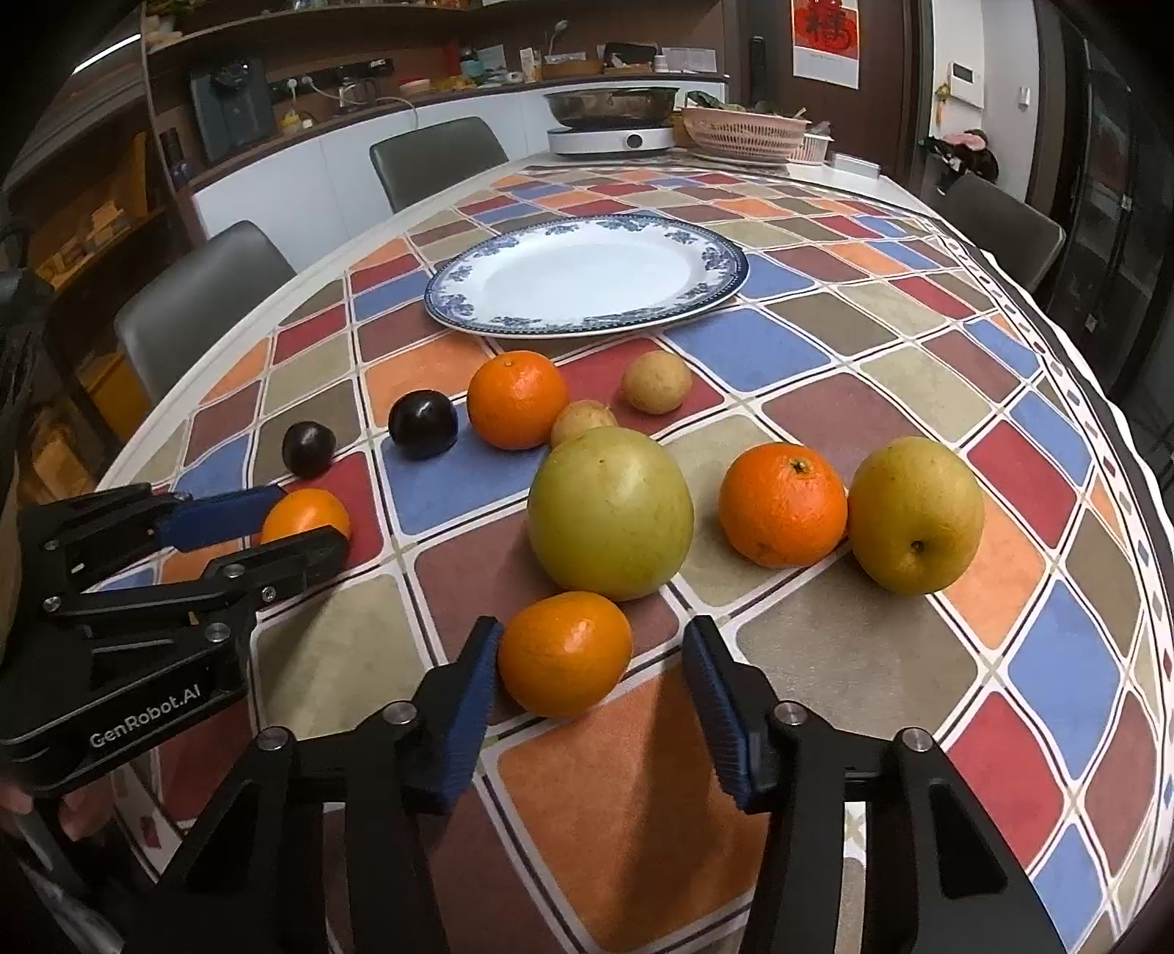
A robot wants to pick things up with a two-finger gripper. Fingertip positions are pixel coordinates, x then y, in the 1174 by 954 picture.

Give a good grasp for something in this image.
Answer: [[386, 439], [470, 436]]

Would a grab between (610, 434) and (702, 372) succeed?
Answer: Yes

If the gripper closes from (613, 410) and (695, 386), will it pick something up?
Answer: Yes

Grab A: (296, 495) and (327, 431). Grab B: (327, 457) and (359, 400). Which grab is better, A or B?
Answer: A

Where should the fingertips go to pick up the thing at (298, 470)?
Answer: [[271, 470], [360, 449]]

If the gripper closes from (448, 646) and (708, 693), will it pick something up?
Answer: Yes

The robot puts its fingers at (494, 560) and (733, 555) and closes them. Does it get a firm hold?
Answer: Yes

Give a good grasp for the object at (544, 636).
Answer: [[475, 579], [748, 572]]

